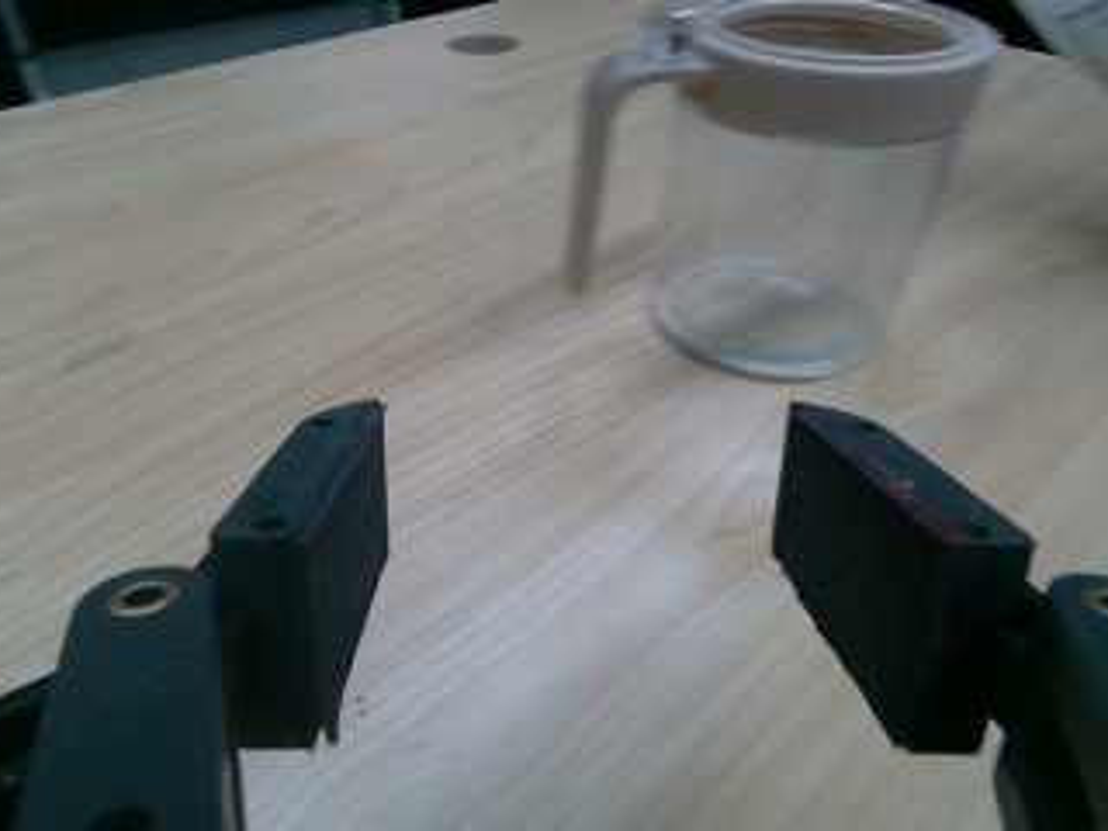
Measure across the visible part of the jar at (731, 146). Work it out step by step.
Actual span ≈ 10.4 cm
Edges: (588, 87), (930, 228)
Apparent span = √((930 − 588)² + (228 − 87)²) = 370 px
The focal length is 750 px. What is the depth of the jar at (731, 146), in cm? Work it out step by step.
Depth = focal length × actual span ÷ apparent span = 750 × 10.4 ÷ 370 = 21.1 cm
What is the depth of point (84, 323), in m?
0.261
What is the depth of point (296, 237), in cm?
30.6
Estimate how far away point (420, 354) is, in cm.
24.5
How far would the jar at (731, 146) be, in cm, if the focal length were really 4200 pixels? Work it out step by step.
Depth = focal length × actual span ÷ apparent span = 4200 × 10.4 ÷ 370 = 118.1 cm
